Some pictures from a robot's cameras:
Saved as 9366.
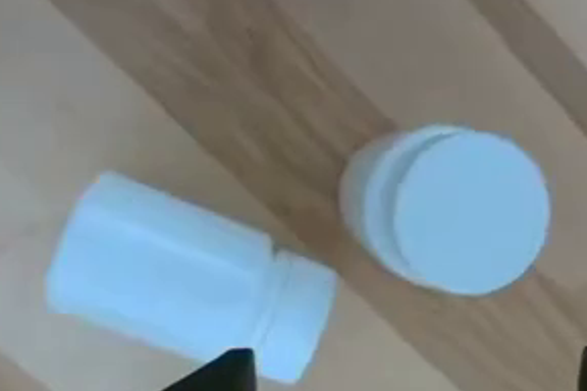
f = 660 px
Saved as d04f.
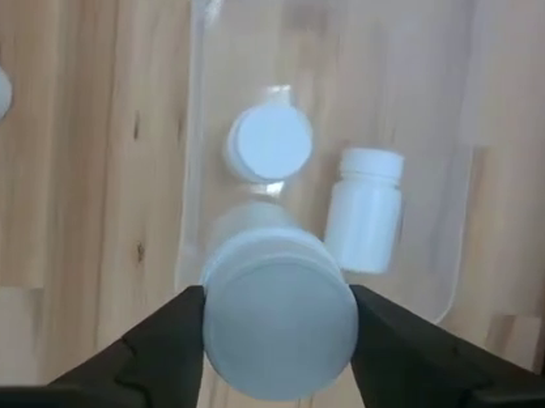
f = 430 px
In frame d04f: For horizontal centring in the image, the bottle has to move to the left.
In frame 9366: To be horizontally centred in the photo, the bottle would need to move right.
